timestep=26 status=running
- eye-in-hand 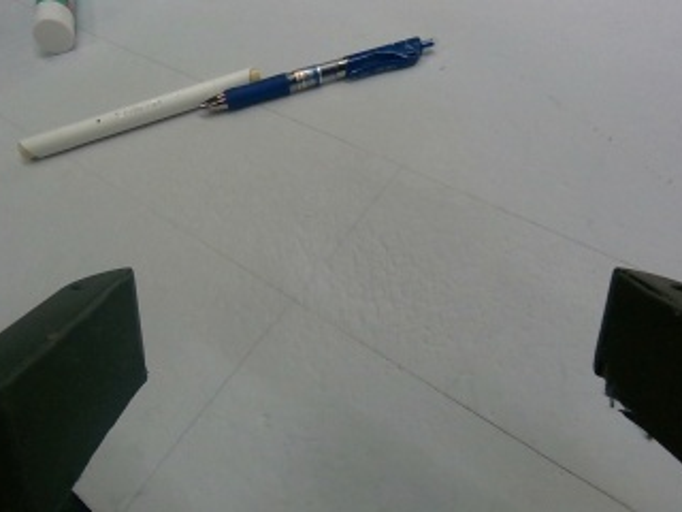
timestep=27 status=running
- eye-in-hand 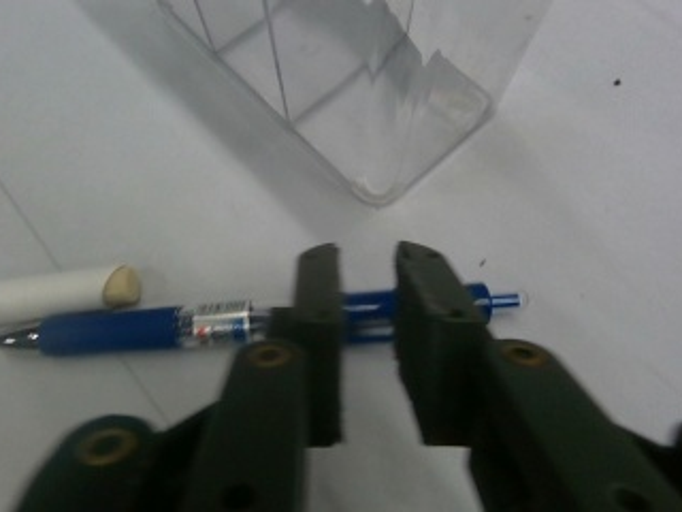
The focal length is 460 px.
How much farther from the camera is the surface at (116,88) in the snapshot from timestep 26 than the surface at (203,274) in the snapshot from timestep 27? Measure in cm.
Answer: 16.0 cm
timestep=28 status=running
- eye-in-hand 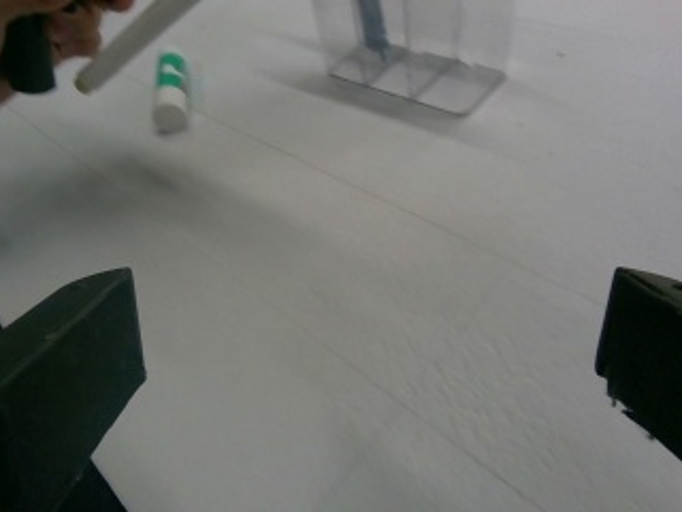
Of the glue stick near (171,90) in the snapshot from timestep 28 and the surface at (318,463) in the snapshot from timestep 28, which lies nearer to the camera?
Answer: the surface at (318,463) in the snapshot from timestep 28
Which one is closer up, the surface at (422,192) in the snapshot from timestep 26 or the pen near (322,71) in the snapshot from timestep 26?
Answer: the surface at (422,192) in the snapshot from timestep 26
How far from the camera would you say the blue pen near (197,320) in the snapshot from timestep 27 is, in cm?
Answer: around 12.4 cm
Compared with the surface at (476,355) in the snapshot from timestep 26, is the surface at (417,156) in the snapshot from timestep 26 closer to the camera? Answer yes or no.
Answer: no
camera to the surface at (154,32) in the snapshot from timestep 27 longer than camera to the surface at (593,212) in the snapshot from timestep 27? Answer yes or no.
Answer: yes
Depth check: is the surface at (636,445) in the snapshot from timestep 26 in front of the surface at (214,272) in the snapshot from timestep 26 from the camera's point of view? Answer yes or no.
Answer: yes
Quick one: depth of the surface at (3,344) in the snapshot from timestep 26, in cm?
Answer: around 6.2 cm
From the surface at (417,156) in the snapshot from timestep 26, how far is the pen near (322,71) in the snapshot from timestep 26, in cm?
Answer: around 8.4 cm
